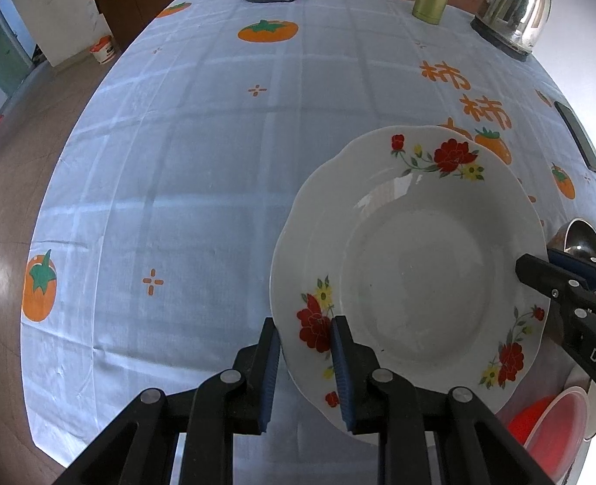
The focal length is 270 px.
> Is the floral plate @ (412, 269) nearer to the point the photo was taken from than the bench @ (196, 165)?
yes
